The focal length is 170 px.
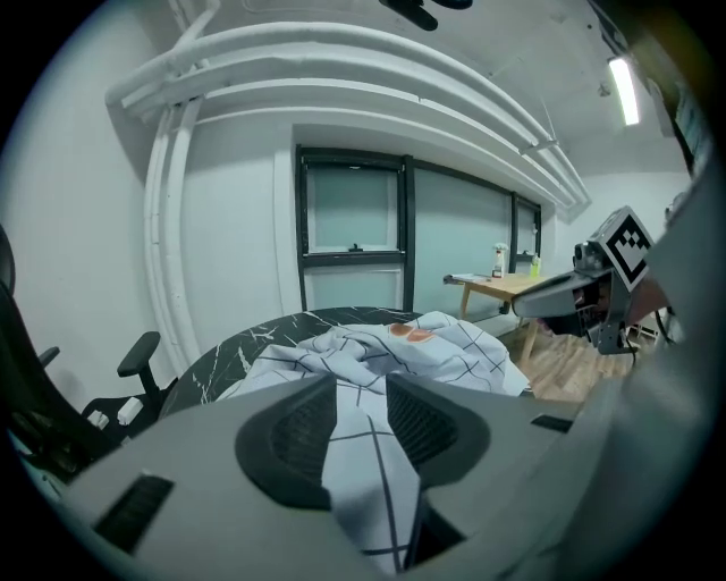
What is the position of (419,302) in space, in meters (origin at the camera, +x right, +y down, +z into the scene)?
(0.562, 0.151, 1.580)

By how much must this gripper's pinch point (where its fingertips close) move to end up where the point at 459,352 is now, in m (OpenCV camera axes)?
(0.151, 0.052, 0.132)

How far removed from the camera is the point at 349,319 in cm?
61.2

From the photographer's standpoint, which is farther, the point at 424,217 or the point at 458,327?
the point at 424,217

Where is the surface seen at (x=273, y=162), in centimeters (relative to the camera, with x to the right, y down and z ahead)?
(-49.6, -71.3, 79.6)

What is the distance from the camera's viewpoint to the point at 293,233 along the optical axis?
0.987m

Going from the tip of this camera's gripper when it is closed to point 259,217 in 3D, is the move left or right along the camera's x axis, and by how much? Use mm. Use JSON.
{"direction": "left", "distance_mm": 576}

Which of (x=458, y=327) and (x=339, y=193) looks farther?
(x=339, y=193)

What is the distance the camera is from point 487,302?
1.917 meters

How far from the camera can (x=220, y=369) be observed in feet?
1.014

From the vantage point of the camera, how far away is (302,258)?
1.209 metres

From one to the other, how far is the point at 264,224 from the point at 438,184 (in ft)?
4.961

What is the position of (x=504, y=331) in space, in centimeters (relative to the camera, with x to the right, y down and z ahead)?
(163.8, 51.8, 158.0)

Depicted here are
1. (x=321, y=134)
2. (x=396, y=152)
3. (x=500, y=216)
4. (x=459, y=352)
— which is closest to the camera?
(x=459, y=352)

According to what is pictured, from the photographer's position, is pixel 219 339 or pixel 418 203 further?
pixel 418 203

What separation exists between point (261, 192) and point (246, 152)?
0.939 feet

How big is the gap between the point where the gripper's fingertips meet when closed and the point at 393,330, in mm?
238

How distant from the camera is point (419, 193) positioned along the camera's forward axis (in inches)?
53.69

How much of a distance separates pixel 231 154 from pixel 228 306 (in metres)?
0.921

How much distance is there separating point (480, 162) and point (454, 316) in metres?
1.563

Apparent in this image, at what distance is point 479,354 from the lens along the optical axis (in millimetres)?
256

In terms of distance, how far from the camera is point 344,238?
1329 mm

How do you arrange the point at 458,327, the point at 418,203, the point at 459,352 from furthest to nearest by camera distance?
the point at 418,203
the point at 458,327
the point at 459,352

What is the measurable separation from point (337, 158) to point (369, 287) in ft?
3.464

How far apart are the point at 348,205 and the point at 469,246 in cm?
130.6

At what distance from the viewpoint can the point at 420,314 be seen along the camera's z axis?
62.0 centimetres

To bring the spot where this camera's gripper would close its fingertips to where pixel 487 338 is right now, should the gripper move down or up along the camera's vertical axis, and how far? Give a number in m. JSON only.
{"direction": "down", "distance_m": 0.046}
